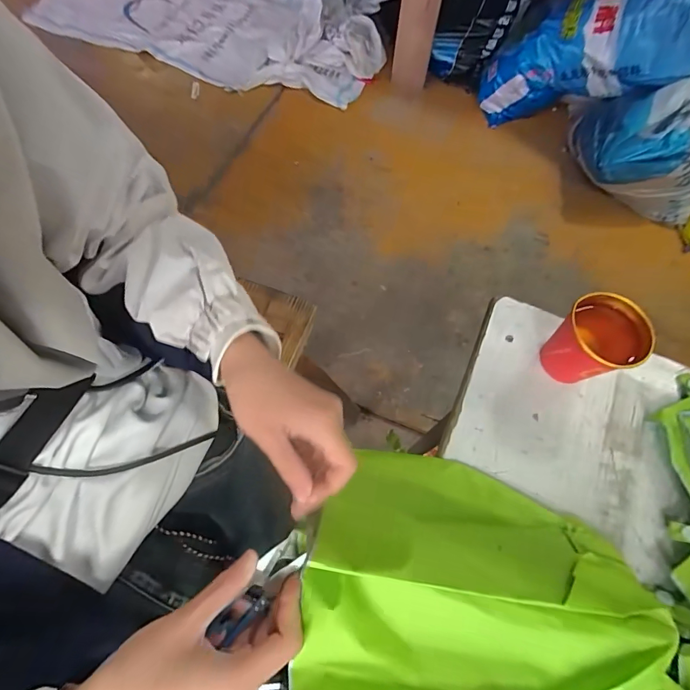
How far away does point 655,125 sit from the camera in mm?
1160

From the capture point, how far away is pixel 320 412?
0.284 meters

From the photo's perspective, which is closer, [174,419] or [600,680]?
[600,680]

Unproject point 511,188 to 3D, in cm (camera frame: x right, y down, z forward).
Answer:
(60.4, -56.8, 143.7)

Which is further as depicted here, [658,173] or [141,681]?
[658,173]

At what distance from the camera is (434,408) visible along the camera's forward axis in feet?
3.757

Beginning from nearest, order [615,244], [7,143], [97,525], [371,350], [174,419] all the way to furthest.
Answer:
[7,143] < [97,525] < [174,419] < [371,350] < [615,244]

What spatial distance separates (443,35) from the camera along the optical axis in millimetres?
1556

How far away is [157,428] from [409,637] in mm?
252

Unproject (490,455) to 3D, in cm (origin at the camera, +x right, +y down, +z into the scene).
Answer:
(14.5, 11.0, 39.4)

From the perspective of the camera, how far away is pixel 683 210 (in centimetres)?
134.6

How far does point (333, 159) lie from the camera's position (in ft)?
5.029

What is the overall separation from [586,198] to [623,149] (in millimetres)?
225

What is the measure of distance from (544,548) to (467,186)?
4.447ft

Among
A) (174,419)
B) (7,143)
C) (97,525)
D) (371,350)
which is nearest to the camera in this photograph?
(7,143)

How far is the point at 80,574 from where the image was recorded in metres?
0.314

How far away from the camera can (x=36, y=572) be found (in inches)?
11.78

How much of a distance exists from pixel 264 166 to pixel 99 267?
1363mm

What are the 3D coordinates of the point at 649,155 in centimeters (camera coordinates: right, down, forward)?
(93.4, -58.0, 120.5)

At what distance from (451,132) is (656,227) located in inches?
31.99

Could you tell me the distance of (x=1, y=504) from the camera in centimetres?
29.5

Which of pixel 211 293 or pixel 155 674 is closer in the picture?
pixel 155 674

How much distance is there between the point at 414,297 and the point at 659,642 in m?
1.089
